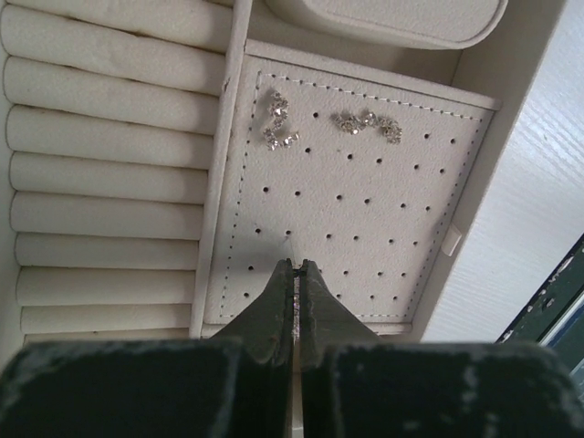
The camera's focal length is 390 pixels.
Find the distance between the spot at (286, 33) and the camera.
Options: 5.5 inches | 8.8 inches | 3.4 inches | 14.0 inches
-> 5.5 inches
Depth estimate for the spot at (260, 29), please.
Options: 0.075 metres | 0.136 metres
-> 0.136 metres
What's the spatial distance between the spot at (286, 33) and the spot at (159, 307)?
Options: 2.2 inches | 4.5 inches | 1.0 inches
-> 4.5 inches
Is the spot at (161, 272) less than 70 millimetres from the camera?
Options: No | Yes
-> No
